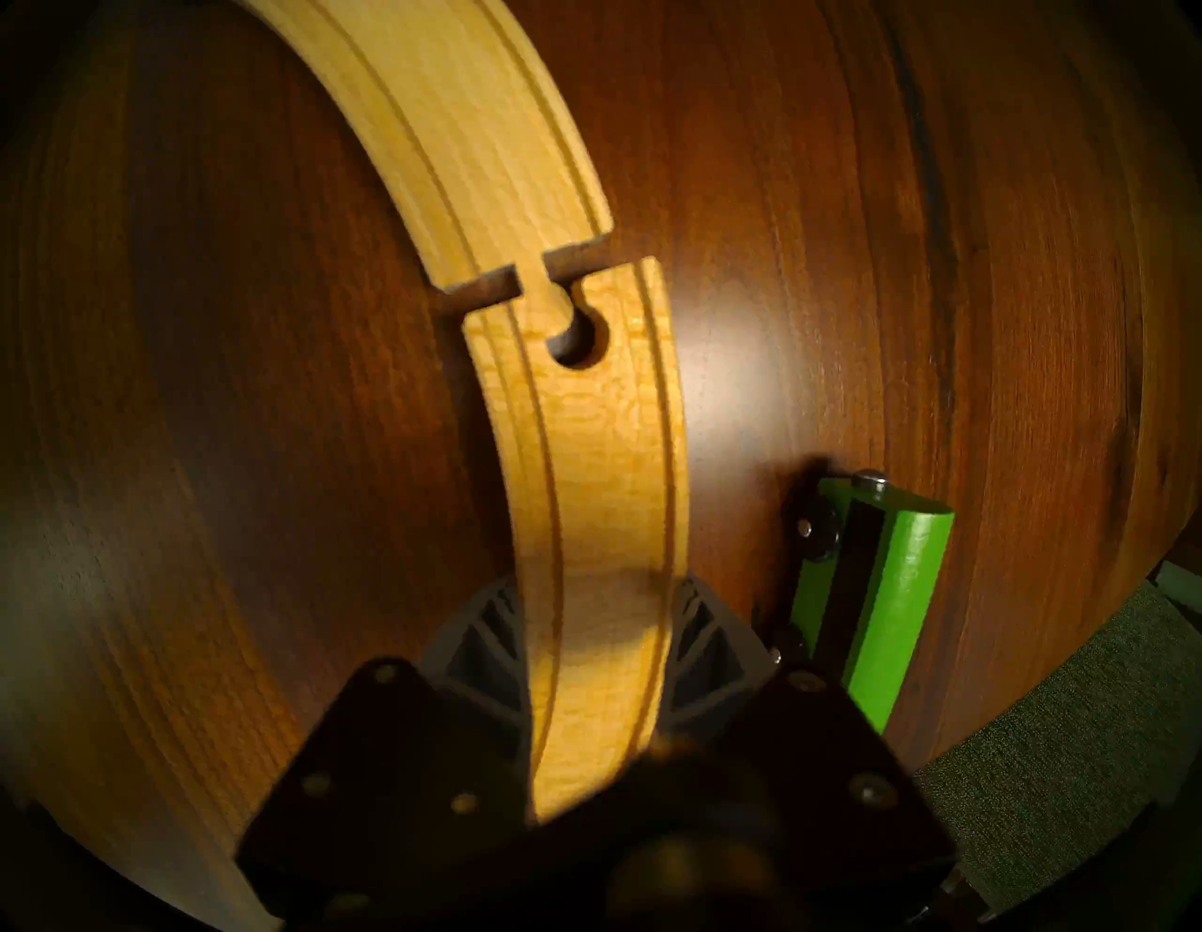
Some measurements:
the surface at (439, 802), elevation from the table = 69mm
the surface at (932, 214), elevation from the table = 0mm
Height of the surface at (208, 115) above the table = 0mm
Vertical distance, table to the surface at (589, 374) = 17mm
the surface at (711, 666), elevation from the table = 45mm
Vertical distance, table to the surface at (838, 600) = 23mm
